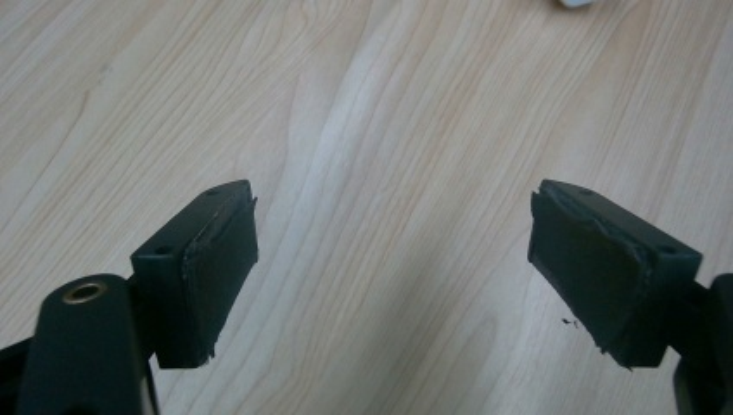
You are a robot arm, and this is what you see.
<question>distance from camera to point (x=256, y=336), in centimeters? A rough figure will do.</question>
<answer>15 centimeters</answer>
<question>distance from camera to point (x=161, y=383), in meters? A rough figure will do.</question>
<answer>0.15 meters</answer>
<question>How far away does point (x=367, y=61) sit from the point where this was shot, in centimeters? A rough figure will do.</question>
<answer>19 centimeters</answer>
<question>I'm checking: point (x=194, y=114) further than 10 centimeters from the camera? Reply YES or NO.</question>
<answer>YES</answer>
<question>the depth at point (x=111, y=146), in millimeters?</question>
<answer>186 millimeters</answer>
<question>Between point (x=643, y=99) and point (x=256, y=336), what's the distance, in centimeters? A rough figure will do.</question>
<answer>21 centimeters</answer>
